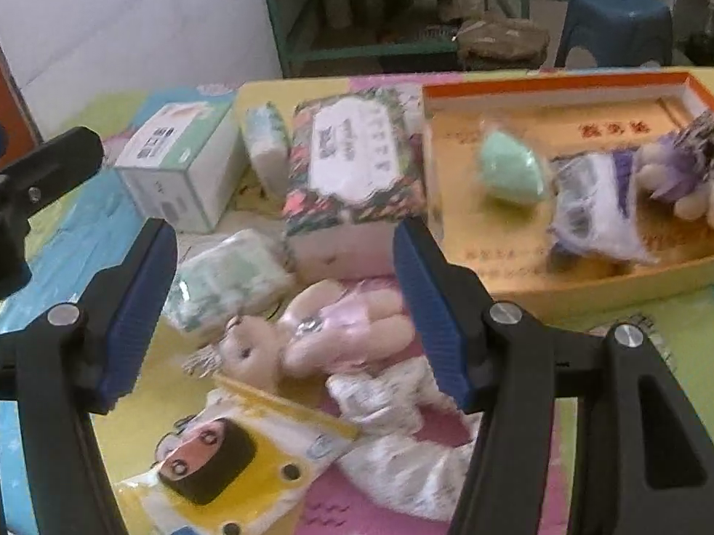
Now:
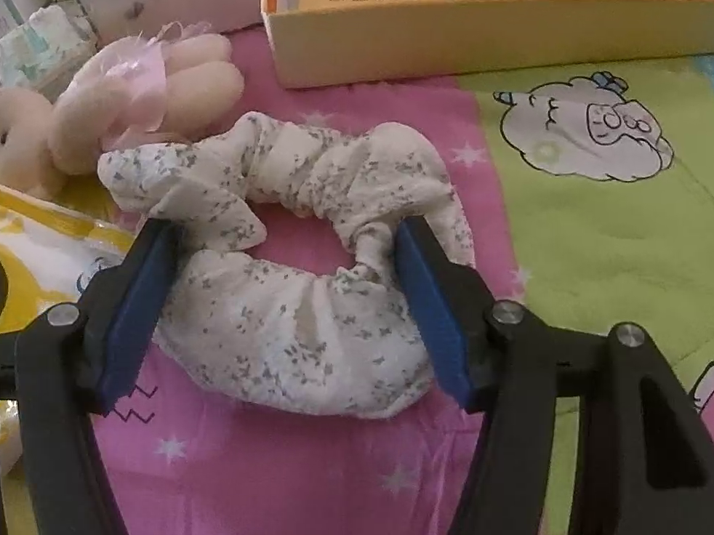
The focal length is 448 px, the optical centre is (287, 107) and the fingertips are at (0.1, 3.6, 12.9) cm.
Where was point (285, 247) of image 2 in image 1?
[432, 429]
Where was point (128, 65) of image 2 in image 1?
[345, 320]
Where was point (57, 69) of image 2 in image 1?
[269, 294]
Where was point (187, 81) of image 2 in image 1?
[382, 332]
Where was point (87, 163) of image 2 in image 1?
[310, 375]
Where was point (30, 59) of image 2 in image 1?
[243, 281]
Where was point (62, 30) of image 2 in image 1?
[265, 258]
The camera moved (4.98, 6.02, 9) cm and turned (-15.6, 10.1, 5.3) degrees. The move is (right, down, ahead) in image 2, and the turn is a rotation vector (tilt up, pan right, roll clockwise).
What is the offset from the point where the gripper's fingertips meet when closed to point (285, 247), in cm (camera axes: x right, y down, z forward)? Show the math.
Match in image 1: (432, 429)
Lens distortion: too large to triangulate
Estimated depth ≈ 12.5 cm
Right of the camera ≈ -0.1 cm
Down from the camera ≈ 4.1 cm
Offset = (right, down, depth) - fingertips = (-0.1, 4.1, 12.5) - (0.1, 3.6, 12.9) = (-0.2, 0.5, -0.4) cm
If I closed now, would that point be between the fingertips? yes
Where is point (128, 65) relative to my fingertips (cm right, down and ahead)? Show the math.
Match in image 1: (345, 320)
Lens distortion: too large to triangulate
Estimated depth ≈ 13.8 cm
Right of the camera ≈ -5.1 cm
Down from the camera ≈ -1.3 cm
Offset = (right, down, depth) - fingertips = (-5.1, -1.3, 13.8) - (0.1, 3.6, 12.9) = (-5.2, -4.9, 0.9) cm
If I closed now, would that point be between the fingertips? no
